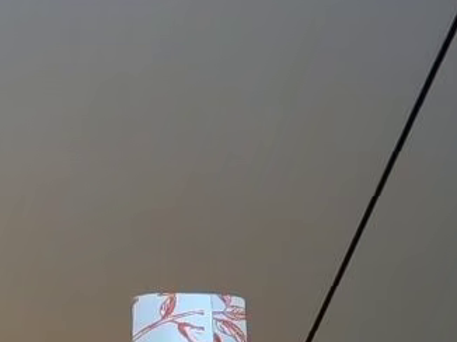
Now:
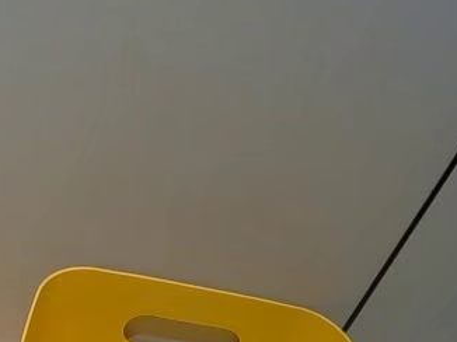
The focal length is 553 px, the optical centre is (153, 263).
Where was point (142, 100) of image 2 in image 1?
[70, 213]
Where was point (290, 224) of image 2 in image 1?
hidden
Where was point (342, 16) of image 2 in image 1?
[231, 139]
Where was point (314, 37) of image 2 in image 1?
[210, 156]
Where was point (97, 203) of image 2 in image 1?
[38, 302]
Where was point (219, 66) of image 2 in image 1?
[133, 183]
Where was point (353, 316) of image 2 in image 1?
out of view
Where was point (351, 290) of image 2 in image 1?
out of view
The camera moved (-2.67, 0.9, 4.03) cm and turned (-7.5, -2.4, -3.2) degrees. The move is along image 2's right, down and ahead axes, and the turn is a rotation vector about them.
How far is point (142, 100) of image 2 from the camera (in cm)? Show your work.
In image 1: (70, 213)
Lens distortion: small
Without the rotation = (70, 213) rotated by (7.5, 2.4, 3.2) degrees = (97, 135)
Shift in x = 97 − 142 = -45 px
Pixels from centre = 97 − 153 = -56 px
Depth = (focal length × move right − pixels from centre × move ahead) / shift = (553 × (-2.67) − (-56) × 4.03) / (-45) = (-1476.51 − (-225.68)) / (-45) = -1250.83 / (-45) = 27.8 cm
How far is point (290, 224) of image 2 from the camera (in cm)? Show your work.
In image 1: hidden, so can't triangulate
Estimated depth ≈ 32.6 cm
